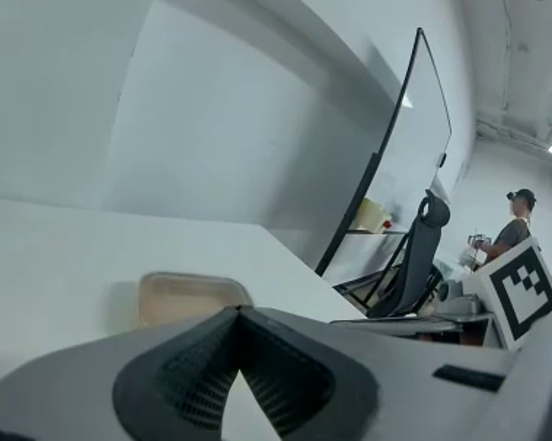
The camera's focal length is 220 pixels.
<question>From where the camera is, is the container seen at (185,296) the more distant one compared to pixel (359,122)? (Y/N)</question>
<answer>N.</answer>
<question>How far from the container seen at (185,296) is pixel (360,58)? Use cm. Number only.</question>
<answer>96.6</answer>
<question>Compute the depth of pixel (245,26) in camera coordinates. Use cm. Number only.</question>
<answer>55.2</answer>
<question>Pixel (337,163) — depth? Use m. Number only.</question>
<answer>1.182</answer>
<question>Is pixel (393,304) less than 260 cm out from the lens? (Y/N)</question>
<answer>Y.</answer>
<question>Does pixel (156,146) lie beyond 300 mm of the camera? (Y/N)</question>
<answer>Y.</answer>
